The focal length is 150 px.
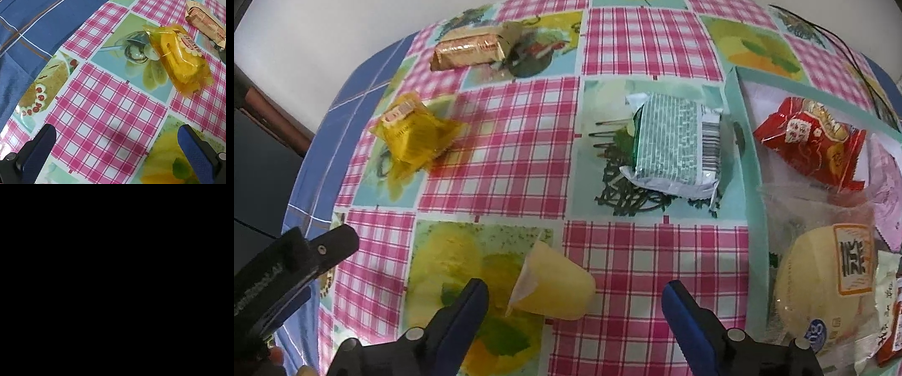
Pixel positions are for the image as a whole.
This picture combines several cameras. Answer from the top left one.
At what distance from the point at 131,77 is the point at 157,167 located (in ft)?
0.386

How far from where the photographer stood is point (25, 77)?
0.586ft

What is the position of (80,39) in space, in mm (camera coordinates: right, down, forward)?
(-48, -77, 202)

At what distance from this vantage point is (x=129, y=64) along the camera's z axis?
19.0 cm

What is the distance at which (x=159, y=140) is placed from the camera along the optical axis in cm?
16.1

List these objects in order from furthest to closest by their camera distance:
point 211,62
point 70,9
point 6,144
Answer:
point 70,9, point 211,62, point 6,144

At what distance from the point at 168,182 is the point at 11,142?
20.5cm

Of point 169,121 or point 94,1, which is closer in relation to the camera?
point 169,121

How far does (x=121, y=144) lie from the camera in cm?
15.9

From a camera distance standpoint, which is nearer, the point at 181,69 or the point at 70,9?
the point at 181,69

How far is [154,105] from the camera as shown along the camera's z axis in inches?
6.84

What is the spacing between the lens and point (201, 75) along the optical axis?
15.6cm

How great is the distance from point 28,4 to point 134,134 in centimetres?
31.6

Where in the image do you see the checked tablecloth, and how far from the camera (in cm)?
[107,101], 17.4 cm

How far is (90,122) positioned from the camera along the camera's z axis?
0.166m

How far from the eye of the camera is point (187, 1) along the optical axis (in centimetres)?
20.2

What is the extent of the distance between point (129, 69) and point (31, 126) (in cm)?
14.8

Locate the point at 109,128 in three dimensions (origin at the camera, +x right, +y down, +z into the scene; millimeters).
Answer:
(-4, 42, 165)
